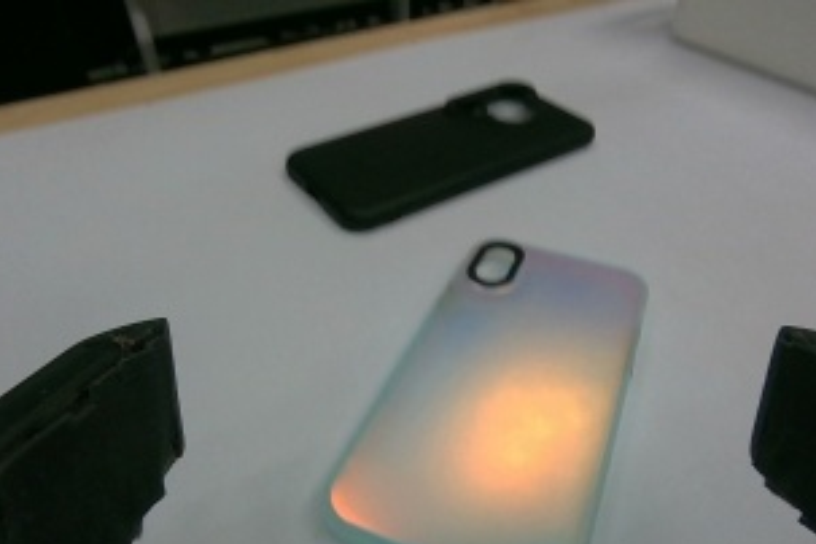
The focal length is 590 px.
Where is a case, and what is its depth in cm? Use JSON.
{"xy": [502, 432], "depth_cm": 19.3}
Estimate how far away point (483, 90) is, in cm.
35.5
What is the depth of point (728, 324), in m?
0.23
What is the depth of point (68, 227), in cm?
27.4
